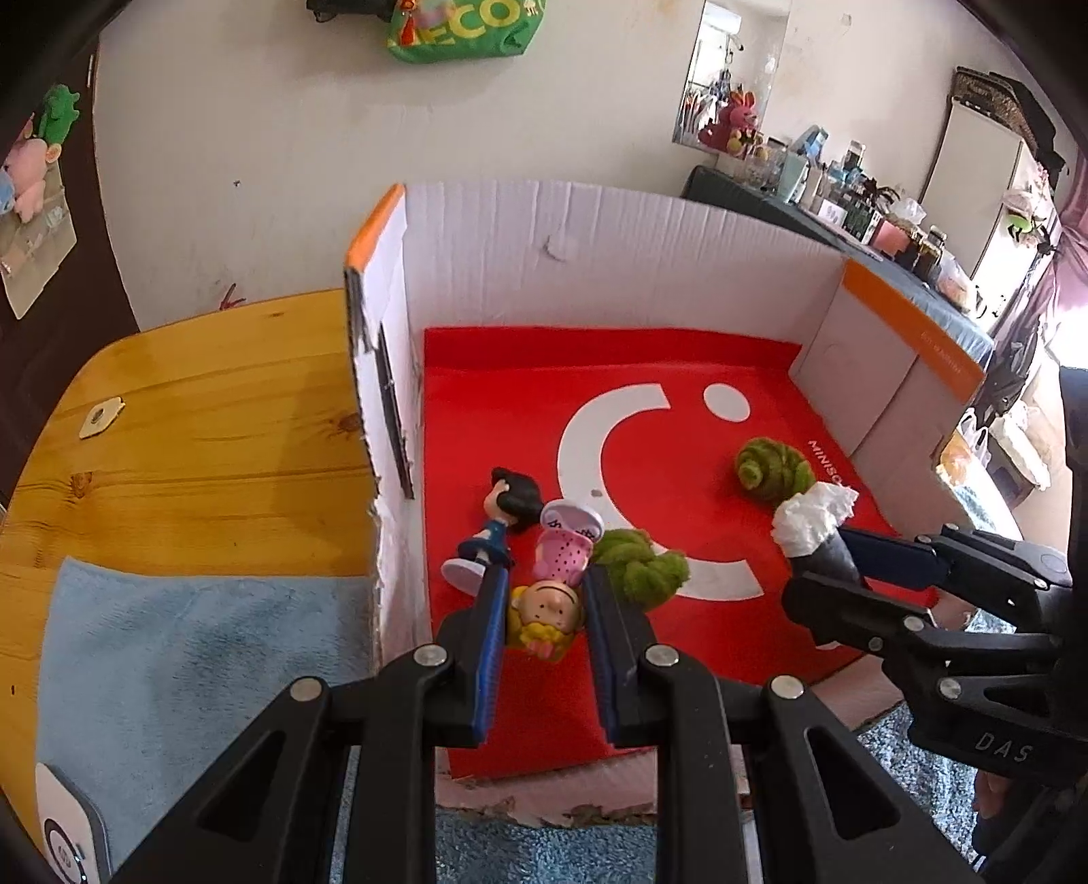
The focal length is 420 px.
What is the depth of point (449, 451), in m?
0.191
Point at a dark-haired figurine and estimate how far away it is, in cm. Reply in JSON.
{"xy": [511, 508], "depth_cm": 15.5}
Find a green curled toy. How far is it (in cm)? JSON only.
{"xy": [772, 470], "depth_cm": 18.0}
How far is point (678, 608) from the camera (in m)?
0.152
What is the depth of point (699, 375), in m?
0.254
